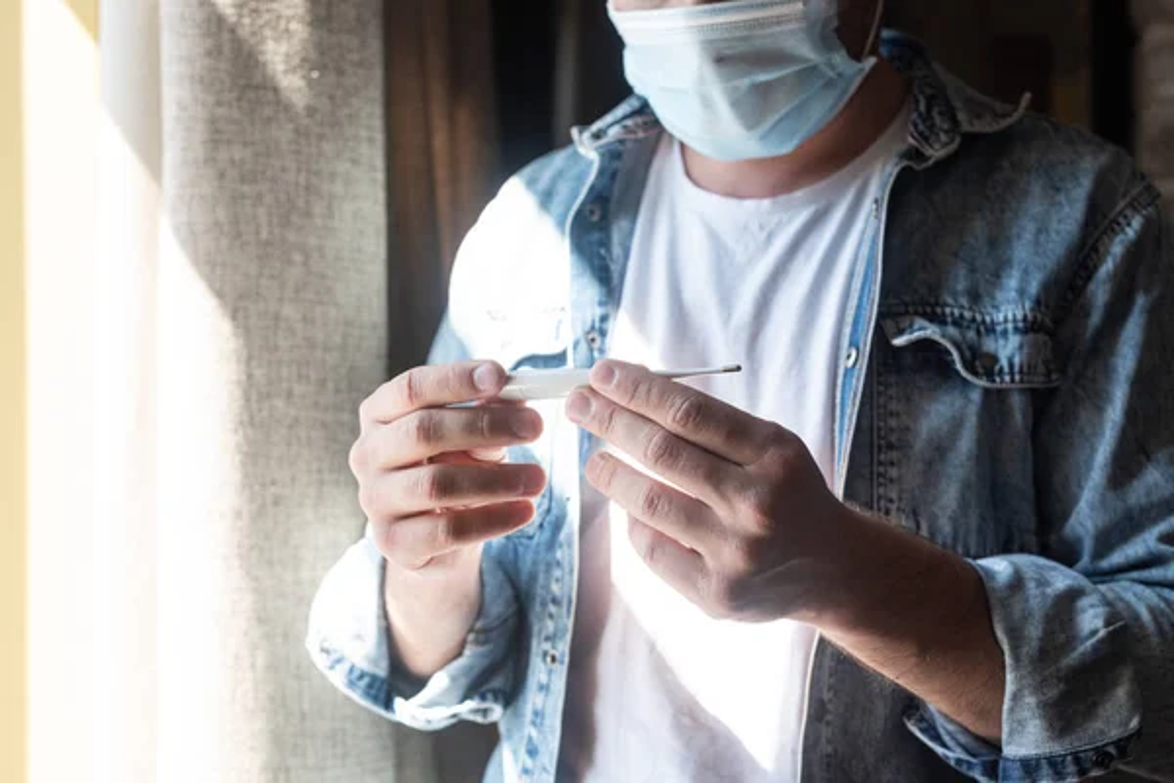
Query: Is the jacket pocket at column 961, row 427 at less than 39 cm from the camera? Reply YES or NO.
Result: NO.
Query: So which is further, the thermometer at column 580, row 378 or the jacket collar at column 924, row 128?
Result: The jacket collar.
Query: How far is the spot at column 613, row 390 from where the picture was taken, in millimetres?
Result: Approx. 739 mm.
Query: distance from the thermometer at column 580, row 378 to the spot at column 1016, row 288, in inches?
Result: Approx. 8.9 in.
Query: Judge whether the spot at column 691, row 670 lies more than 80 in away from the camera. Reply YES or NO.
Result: NO.
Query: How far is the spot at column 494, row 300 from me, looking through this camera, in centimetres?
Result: Approx. 94.2 cm.
